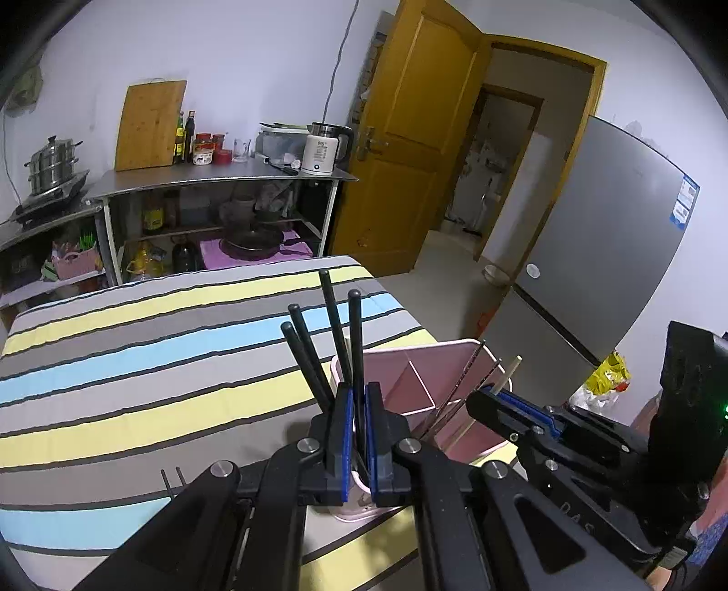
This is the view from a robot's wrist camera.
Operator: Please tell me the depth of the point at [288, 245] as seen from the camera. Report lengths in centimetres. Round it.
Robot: 127 cm
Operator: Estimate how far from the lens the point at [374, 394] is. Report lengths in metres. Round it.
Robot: 0.11 m
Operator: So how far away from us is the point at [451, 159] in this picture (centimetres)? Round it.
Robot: 160 cm
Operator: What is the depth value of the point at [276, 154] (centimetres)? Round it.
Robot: 115 cm
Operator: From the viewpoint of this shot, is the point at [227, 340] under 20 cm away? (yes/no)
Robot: No
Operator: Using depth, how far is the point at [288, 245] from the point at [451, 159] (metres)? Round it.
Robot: 1.25 m
